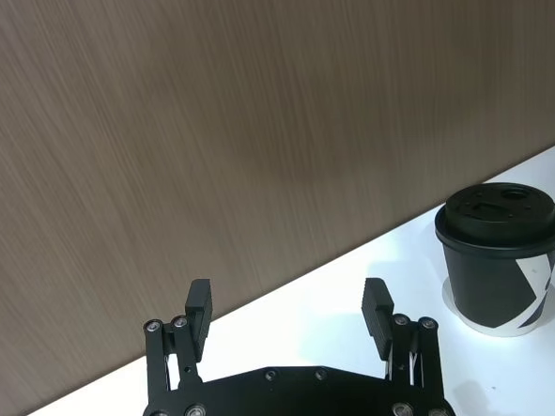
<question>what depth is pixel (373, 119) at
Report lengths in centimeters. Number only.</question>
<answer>43.9</answer>
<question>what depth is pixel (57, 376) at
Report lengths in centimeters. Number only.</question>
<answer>36.4</answer>
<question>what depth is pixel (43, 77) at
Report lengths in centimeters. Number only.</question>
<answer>29.2</answer>
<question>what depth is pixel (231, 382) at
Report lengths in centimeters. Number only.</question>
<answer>12.3</answer>
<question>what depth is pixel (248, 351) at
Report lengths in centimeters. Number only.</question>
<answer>36.3</answer>
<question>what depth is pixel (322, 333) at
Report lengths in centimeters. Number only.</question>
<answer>35.7</answer>
